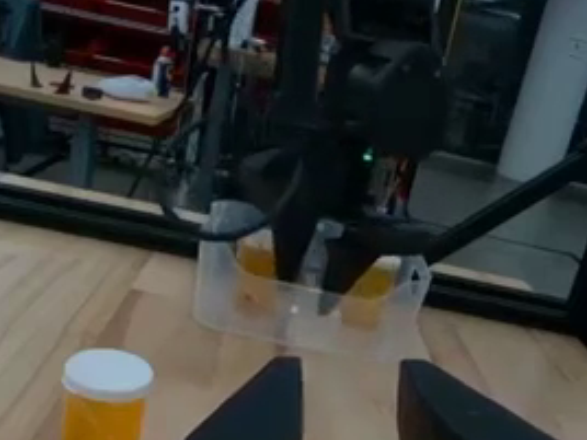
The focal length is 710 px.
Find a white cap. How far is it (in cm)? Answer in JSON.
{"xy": [106, 373], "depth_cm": 36.6}
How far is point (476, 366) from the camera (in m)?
0.643
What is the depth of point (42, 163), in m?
2.731
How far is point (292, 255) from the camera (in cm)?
56.1
